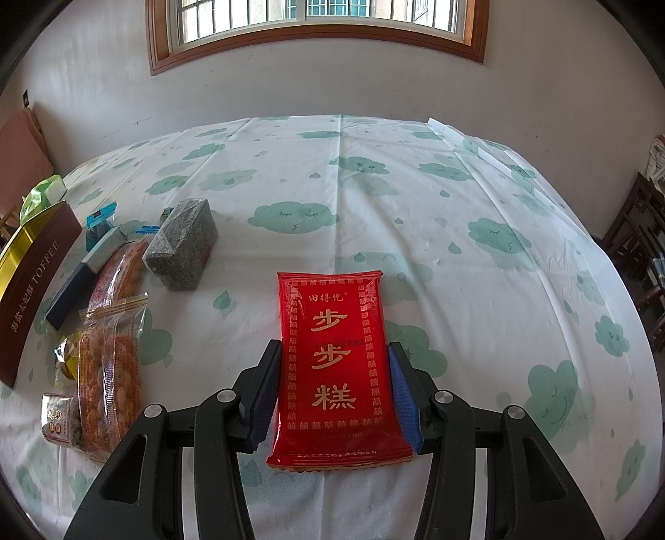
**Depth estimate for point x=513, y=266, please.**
172 millimeters

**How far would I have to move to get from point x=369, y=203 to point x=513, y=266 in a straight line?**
136 millimeters

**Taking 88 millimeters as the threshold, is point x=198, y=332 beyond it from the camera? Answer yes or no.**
Yes

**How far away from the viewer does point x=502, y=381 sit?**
114 millimeters

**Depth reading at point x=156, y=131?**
966 millimeters

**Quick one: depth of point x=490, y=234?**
195 millimeters

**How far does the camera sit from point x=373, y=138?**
331 millimeters

